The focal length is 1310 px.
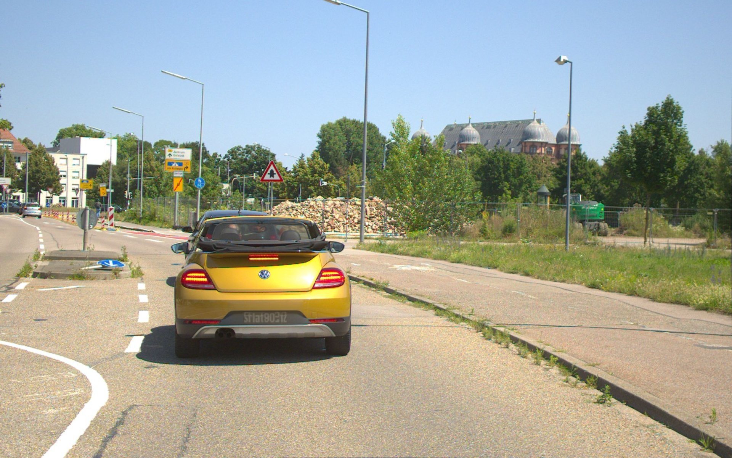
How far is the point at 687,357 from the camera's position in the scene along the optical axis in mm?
13291

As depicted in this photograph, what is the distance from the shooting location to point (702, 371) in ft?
39.7

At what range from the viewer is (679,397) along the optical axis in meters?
10.4

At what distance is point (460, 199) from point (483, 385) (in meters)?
58.2

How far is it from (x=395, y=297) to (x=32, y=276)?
26.2 ft

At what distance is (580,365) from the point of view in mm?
12424

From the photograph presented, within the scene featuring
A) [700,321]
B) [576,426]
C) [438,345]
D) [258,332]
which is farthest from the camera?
[700,321]

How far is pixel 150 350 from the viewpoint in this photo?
14121 mm

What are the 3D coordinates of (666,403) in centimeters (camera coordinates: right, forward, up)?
(233, 1004, -137)

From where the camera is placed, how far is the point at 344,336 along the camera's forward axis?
40.6 ft

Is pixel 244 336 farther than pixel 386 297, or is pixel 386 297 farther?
pixel 386 297

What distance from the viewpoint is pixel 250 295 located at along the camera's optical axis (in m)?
12.3

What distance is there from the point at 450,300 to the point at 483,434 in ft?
40.0

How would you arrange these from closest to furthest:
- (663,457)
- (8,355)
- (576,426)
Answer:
(663,457)
(576,426)
(8,355)

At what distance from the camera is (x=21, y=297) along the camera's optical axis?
20.6 meters

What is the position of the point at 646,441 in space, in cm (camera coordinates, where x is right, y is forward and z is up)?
(190, 875, -144)

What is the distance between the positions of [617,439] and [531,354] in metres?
4.76

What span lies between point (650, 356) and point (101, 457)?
22.6 feet

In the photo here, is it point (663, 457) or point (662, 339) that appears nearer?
point (663, 457)

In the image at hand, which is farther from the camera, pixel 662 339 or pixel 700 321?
pixel 700 321

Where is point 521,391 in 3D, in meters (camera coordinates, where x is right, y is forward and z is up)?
(1.35, 11.16, -1.42)

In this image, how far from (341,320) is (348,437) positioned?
3526 millimetres

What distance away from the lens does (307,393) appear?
36.1ft
